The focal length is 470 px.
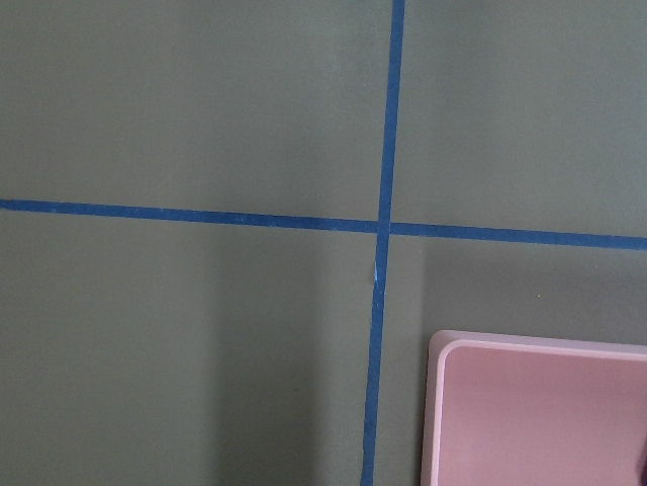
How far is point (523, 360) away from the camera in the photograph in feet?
1.223

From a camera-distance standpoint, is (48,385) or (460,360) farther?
(48,385)

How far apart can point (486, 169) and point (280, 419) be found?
268mm

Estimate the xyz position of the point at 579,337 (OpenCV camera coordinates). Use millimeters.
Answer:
(204, 77, 373)

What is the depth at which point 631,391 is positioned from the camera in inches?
14.36

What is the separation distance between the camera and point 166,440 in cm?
39.7

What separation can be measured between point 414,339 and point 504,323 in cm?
7.3

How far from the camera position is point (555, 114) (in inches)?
15.02

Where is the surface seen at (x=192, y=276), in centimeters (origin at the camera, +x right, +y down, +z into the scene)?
(-11.3, 3.0, 40.1)

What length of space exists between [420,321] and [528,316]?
8.6cm

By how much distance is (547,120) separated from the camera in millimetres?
382

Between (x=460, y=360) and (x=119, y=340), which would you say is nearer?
(x=460, y=360)

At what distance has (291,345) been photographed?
15.42 inches

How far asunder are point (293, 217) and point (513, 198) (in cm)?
18.1

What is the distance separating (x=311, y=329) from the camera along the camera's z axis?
391 mm

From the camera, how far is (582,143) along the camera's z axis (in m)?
0.379

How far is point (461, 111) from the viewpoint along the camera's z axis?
1.273 ft

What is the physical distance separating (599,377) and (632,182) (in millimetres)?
157

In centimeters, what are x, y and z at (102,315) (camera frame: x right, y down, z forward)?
(-19.3, 6.4, 40.6)

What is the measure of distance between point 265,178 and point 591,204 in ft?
0.880

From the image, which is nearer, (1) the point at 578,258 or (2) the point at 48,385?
(1) the point at 578,258
